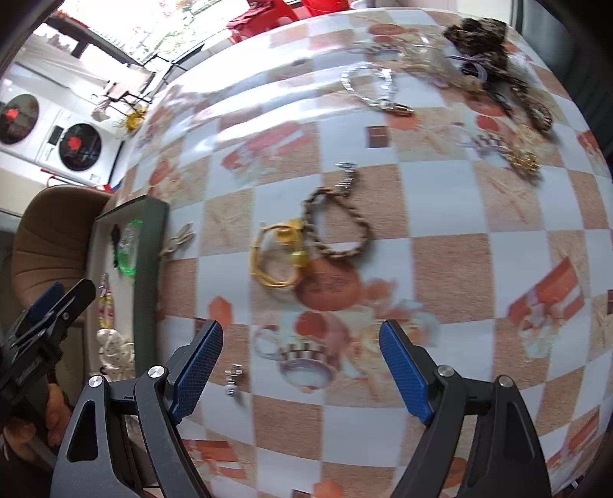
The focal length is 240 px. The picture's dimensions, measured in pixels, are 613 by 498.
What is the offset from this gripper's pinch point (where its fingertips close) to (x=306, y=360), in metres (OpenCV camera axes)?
(0.003, 0.040, 0.042)

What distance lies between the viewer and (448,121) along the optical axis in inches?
6.09

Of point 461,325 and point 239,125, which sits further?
point 239,125

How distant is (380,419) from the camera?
0.466ft

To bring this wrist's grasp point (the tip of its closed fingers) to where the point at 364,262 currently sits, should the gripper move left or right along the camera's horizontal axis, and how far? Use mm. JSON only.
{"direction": "right", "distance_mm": 46}

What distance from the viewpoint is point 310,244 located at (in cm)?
18.5

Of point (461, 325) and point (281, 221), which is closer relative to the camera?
point (461, 325)

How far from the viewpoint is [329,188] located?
0.181m

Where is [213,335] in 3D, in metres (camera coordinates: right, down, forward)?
(-0.039, 0.033, 0.098)

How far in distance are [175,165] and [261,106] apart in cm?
14.4

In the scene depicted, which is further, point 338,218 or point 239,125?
point 239,125

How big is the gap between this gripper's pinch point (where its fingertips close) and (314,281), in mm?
55

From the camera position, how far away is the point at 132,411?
5.3 cm

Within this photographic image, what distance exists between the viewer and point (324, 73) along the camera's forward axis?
0.689ft

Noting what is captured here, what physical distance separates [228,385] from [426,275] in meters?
0.190

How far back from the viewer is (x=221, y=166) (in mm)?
238

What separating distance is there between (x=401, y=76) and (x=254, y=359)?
31.7cm

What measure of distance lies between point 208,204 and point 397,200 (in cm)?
18.6

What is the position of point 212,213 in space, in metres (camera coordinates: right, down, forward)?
(-0.092, -0.050, 0.230)

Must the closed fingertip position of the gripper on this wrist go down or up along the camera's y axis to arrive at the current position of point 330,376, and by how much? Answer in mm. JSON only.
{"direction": "down", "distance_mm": 50}

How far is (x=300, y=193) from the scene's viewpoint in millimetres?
196

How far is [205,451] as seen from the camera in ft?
0.622

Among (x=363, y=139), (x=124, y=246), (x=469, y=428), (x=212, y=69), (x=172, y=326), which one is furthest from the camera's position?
(x=212, y=69)

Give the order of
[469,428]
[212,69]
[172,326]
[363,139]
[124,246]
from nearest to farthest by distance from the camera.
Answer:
[469,428]
[363,139]
[172,326]
[124,246]
[212,69]

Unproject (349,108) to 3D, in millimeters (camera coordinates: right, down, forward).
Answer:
(48, -149, 192)

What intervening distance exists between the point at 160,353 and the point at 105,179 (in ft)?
7.495

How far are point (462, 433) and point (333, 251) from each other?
0.185 meters
